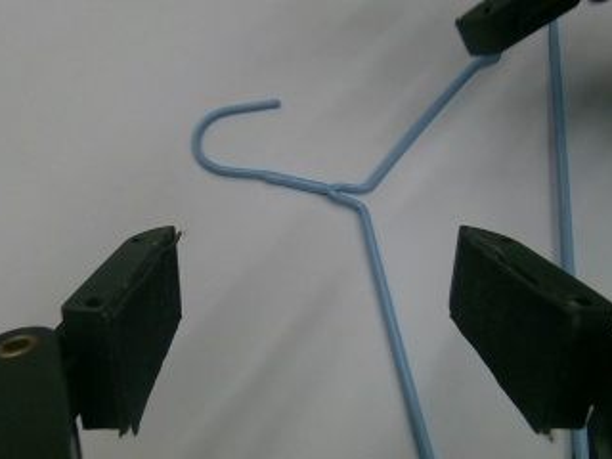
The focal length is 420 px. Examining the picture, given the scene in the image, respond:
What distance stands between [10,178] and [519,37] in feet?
0.809

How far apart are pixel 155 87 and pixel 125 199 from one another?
8.1cm

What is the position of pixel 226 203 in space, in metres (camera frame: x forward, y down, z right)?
(0.205, -0.013, -0.040)

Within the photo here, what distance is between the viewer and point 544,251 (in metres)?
0.206

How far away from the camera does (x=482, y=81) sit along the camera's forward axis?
262 millimetres

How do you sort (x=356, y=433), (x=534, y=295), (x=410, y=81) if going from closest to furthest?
(x=534, y=295) < (x=356, y=433) < (x=410, y=81)

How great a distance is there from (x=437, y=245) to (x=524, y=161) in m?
0.077

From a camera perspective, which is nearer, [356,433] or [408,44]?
[356,433]

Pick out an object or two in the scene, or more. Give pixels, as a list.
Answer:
- blue hanger (375,259)

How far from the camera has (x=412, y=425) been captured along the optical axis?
0.533 feet

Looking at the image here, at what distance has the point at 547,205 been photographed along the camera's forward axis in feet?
0.719

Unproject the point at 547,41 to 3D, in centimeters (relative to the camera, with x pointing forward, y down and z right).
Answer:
(28.6, -12.5, 15.9)

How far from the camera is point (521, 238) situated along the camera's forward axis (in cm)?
20.9

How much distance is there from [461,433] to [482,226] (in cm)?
9.6

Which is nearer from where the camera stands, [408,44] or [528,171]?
[528,171]

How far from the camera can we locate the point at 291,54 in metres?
0.263

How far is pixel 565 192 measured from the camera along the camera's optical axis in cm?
22.4

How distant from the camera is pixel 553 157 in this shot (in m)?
0.235
